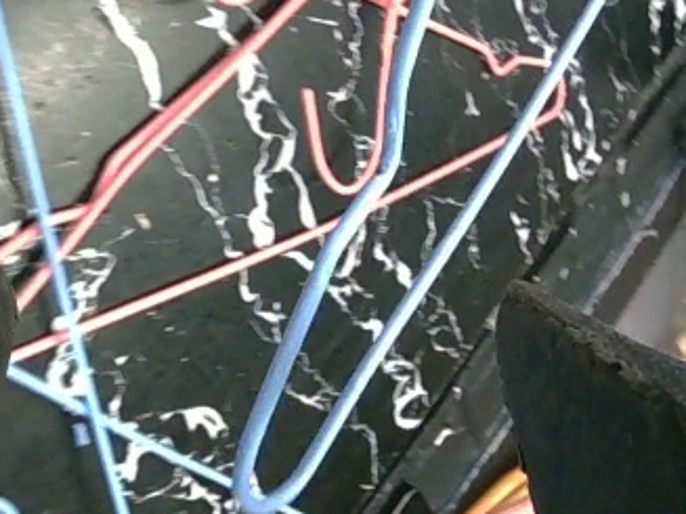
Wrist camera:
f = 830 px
Going straight from the surface at (676, 74) to the surface at (256, 263) covers 438mm.
The distance separating the surface at (55, 447) and the surface at (66, 433) is roughly 7mm.
Relative to the camera, the surface at (256, 263) sits at a depth of 368mm.
The surface at (66, 433) appears at a camera distance of 315mm.
The distance between the camera and the surface at (286, 5) comes out to 343mm.
Checking the surface at (55, 447) against the surface at (676, 74), the one with less depth is the surface at (55, 447).
